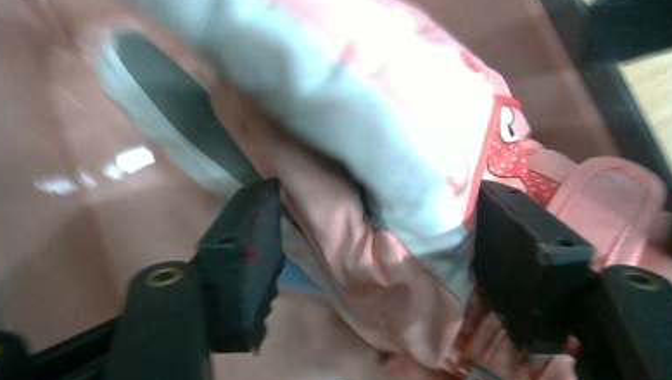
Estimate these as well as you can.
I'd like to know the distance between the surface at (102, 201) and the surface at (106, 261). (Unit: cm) 2.4 cm
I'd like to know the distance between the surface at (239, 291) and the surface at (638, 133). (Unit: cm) 14.6 cm
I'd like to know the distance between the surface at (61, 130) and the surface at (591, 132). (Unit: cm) 20.9 cm
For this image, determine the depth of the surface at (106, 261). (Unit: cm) 14.1 cm
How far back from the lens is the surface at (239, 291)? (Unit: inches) 2.8 in
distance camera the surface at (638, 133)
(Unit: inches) 5.2 in
